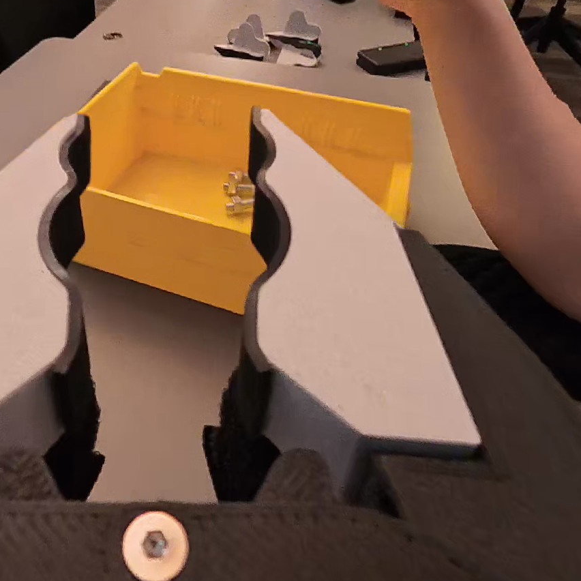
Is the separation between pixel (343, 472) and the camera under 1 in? no
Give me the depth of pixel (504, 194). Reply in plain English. From the lens, pixel (504, 194) is about 16.5 in away.
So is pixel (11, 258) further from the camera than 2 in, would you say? yes
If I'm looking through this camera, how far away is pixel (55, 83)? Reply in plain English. Along the camera's viewing axis, pixel (55, 83) is 26.5 in out.
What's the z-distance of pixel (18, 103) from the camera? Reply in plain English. The camera is separated from pixel (18, 103) by 24.8 in.
